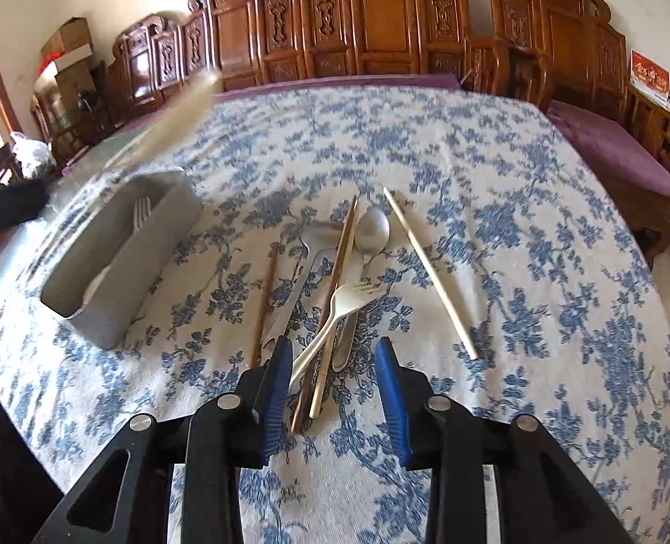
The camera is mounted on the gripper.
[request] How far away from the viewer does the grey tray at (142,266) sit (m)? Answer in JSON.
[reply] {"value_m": 0.239}
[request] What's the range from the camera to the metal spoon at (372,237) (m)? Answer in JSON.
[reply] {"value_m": 0.256}
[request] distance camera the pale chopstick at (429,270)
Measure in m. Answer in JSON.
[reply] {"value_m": 0.224}
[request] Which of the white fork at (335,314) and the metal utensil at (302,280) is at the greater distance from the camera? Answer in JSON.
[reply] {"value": "metal utensil"}
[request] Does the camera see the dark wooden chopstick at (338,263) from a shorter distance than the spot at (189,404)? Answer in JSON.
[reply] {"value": false}
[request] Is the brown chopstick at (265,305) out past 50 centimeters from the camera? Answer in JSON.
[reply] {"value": false}
